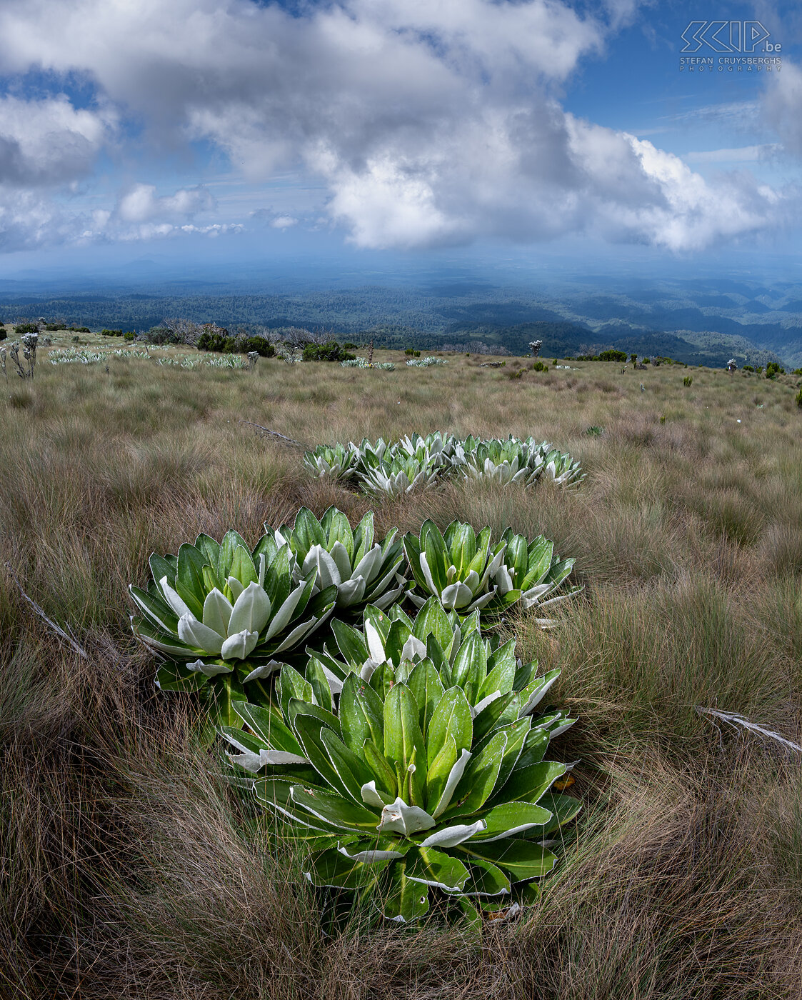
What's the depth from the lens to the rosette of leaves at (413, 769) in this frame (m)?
About 0.919 m from the camera.
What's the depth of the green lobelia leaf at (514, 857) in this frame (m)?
About 0.902 m from the camera.
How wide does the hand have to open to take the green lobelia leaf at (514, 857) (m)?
0.057 m or so.
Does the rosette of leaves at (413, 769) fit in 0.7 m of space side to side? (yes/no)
Yes.
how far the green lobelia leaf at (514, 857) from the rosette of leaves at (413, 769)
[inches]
The distance is about 7.5 in.
